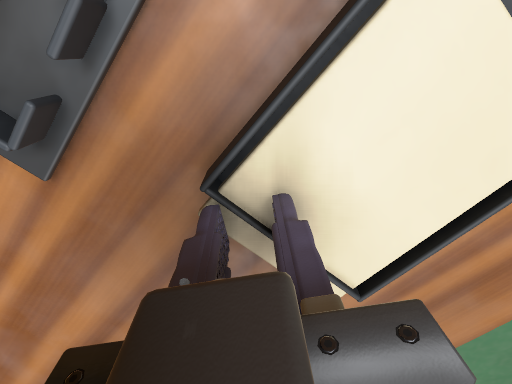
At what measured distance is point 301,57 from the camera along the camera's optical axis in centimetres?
13.5

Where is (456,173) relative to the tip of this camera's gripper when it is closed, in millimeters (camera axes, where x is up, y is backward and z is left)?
(26, 15, -110)

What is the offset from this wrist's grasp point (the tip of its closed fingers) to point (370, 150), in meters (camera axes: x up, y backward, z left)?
(0.037, 0.020, -0.062)

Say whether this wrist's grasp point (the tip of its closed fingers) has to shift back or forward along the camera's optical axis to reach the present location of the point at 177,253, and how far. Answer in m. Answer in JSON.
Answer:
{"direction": "forward", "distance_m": 0.043}

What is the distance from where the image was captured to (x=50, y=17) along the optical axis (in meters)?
0.13

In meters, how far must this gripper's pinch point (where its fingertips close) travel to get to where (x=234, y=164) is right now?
0.03

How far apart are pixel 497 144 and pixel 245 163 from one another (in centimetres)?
12.7

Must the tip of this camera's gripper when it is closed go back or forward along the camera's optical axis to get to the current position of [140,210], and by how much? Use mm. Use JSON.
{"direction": "forward", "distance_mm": 26}

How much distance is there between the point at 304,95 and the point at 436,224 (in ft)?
0.36

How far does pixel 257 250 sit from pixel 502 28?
0.515 feet

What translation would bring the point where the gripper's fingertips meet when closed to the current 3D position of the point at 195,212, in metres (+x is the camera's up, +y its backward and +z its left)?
(0.002, -0.026, 0.038)

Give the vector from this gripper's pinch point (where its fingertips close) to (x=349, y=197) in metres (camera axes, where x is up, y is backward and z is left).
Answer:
(0.013, 0.007, -0.056)

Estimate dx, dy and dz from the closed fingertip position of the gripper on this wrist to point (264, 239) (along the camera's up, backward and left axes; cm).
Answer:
(-1.3, -0.8, -0.9)

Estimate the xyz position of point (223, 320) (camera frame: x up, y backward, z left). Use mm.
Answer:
(-22, -46, 6)

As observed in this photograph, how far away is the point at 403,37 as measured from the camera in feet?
0.37

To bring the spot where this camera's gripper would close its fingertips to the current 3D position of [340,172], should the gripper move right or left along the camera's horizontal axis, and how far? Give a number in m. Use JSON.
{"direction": "right", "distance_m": 0.049}

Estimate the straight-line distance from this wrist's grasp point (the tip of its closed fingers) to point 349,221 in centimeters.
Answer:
5.8

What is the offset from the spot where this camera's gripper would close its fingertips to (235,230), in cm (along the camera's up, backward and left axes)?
(-0.7, -0.5, 0.9)

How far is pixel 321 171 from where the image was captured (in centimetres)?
14.4

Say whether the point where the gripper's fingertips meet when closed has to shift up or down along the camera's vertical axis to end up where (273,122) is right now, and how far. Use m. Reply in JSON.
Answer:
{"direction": "up", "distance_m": 0.054}
